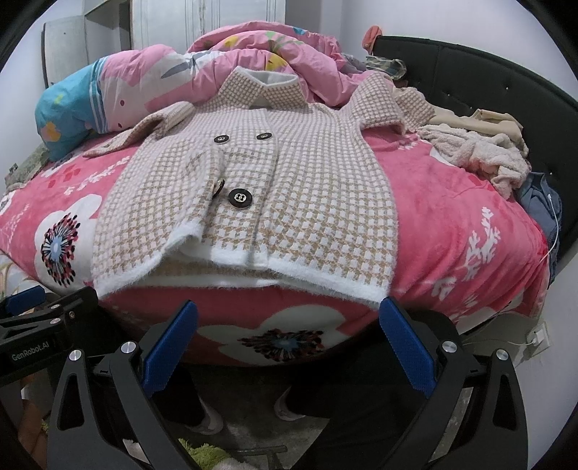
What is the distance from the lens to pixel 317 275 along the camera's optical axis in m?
0.212

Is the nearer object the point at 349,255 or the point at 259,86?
the point at 349,255

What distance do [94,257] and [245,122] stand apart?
1.277 ft

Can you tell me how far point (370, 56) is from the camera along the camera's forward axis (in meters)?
1.033

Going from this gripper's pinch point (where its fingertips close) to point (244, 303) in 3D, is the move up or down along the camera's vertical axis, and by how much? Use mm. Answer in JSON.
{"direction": "down", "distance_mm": 32}

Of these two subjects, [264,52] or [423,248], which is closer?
[423,248]

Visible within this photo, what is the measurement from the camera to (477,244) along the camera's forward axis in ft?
0.739

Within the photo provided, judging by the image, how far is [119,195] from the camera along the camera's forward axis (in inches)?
10.36

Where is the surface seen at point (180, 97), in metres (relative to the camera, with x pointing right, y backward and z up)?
(-0.306, -0.494, 0.409)

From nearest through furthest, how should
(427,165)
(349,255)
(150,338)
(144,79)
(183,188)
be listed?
1. (150,338)
2. (349,255)
3. (183,188)
4. (427,165)
5. (144,79)

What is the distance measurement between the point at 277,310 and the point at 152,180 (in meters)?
0.243

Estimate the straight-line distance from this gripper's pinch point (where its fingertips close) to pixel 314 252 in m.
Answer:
0.097

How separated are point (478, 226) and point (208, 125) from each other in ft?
1.822

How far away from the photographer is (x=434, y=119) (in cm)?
46.3

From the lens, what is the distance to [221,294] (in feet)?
0.750

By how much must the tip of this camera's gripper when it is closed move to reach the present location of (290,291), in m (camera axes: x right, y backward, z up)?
(0.003, -0.100, -0.017)

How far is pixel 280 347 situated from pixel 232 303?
0.463ft

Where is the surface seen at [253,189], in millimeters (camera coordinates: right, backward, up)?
(-40, -260, 60)

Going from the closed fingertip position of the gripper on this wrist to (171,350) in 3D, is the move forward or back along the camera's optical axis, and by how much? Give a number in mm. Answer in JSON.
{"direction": "back", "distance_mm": 53}

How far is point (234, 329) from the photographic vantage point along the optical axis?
267mm

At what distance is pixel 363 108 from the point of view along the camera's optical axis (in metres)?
0.418

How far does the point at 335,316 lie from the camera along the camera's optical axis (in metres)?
0.247

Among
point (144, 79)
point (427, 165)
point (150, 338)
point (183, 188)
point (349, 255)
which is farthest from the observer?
point (144, 79)

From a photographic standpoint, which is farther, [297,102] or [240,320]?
[297,102]

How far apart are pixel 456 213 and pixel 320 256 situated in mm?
225

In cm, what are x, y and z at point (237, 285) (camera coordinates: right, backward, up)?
(-4.8, -21.1, -4.4)

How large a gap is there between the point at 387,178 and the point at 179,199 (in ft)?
0.912
